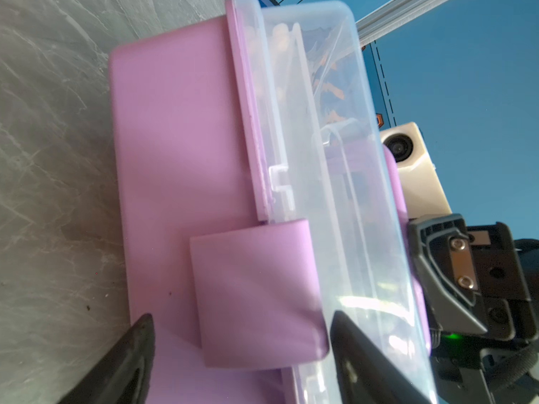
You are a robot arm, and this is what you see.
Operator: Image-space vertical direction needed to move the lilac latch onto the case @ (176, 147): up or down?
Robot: up
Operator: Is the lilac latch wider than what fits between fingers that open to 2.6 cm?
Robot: yes
